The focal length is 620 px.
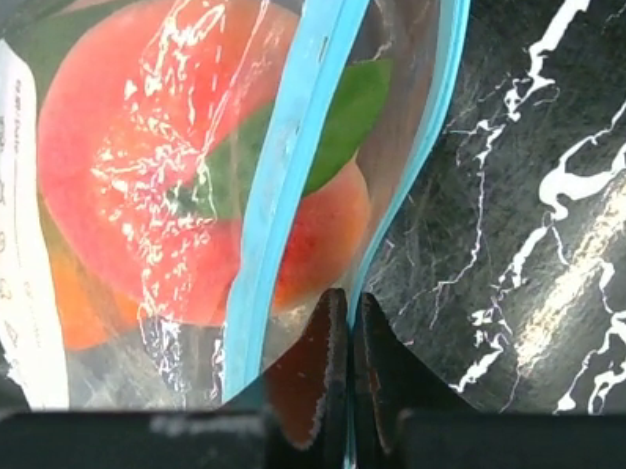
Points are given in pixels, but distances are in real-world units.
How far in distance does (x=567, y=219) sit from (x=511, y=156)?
0.106ft

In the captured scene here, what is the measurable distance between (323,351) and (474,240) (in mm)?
139

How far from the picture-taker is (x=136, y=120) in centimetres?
14.6

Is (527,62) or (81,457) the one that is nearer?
(81,457)

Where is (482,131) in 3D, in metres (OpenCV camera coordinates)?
(0.060, -0.037, 0.215)

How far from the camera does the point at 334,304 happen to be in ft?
0.435

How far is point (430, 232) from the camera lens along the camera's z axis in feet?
0.752

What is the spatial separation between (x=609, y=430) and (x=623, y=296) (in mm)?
223

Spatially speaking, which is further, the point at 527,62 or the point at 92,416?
the point at 527,62

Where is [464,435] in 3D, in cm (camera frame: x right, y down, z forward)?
(0.8, 1.1, 3.3)

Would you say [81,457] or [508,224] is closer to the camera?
[81,457]

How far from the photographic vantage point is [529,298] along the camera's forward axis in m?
0.233

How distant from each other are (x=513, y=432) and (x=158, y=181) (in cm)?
12.7

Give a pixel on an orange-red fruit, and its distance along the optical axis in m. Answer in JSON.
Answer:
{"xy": [131, 172], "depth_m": 0.149}

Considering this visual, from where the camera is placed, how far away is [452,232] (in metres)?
0.228

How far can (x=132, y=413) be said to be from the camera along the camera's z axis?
0.117 feet

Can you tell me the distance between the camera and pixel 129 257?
0.155m

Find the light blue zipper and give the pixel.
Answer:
(320, 77)

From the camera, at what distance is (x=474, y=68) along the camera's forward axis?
0.682ft
